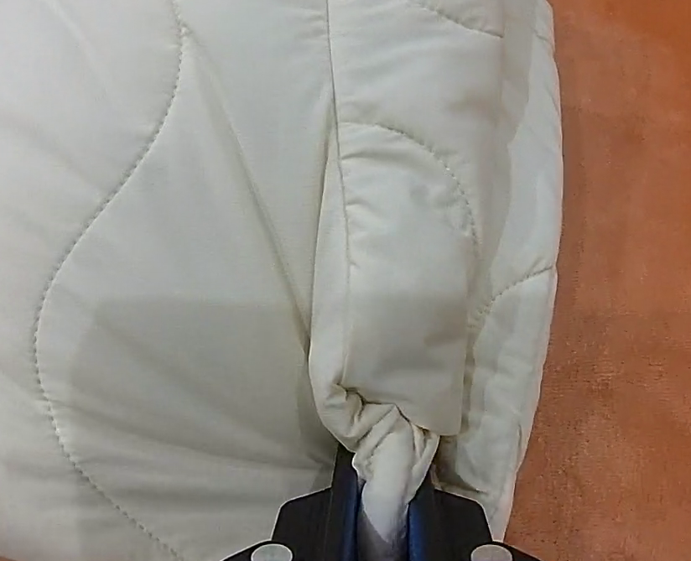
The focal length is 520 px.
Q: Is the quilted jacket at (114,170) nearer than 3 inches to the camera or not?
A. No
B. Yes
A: A.
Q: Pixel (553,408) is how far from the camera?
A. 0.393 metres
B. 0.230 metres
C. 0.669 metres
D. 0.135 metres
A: D.
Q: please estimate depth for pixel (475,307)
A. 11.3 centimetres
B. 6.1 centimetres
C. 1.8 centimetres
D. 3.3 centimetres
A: A.
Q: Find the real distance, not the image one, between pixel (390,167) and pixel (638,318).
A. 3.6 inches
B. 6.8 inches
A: A.
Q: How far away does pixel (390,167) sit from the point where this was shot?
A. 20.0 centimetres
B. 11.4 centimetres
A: B.
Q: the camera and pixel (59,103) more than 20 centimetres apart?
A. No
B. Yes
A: A.
